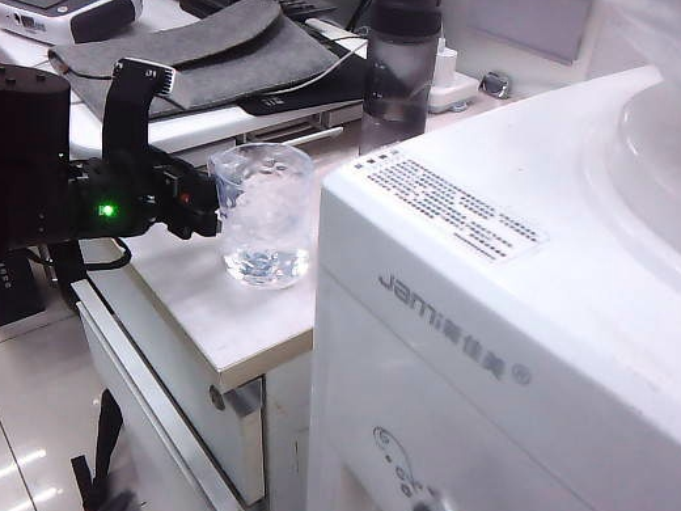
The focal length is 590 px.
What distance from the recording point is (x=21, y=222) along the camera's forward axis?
38.3 centimetres

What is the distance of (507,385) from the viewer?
187 millimetres

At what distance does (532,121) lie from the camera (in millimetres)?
280

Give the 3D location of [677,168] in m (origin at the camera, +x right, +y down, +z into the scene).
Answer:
(0.117, -0.030, 0.211)

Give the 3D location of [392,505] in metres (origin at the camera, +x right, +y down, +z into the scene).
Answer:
(0.024, 0.114, 0.270)

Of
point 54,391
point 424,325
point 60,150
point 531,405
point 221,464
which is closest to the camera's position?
point 531,405

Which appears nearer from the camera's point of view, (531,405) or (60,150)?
(531,405)

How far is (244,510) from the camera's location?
54.1 centimetres

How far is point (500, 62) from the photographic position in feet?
2.849

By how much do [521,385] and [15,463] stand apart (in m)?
1.264

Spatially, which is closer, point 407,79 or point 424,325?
point 424,325

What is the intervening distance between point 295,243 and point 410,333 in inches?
10.56

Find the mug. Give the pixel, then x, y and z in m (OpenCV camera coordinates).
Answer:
(265, 214), at (-0.057, -0.031, 0.452)

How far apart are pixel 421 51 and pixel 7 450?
1.128 meters

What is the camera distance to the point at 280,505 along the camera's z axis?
0.547 meters

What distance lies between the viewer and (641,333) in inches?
6.72

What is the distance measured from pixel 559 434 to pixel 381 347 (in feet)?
0.265

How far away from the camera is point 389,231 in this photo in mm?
215
